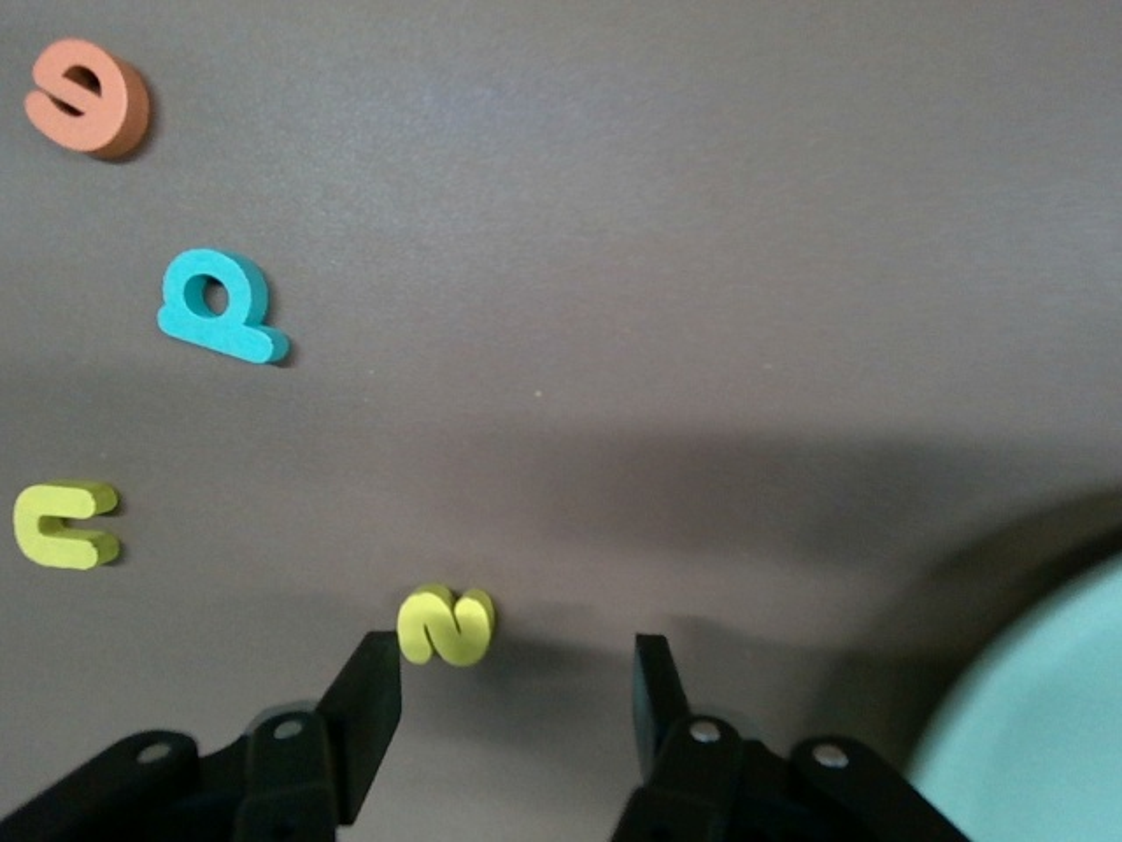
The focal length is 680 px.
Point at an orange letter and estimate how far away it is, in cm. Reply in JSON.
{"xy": [88, 106], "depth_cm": 16.5}
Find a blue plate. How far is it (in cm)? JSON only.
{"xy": [1019, 758], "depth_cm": 16.7}
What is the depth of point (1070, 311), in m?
0.158
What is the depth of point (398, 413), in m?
0.177
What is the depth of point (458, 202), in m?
0.168
